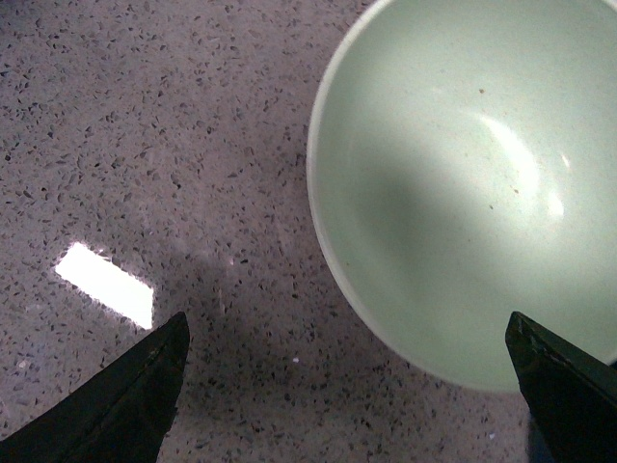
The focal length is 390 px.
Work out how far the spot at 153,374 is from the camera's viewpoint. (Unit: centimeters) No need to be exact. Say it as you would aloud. Eight centimetres.
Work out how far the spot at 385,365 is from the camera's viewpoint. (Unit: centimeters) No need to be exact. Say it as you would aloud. Sixteen centimetres.
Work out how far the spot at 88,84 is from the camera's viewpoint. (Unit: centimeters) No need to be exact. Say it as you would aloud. Fifteen centimetres.
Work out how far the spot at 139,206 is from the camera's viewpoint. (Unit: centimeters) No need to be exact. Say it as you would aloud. Fifteen centimetres.
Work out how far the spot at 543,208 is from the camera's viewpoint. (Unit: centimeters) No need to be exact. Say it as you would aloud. Seventeen centimetres.
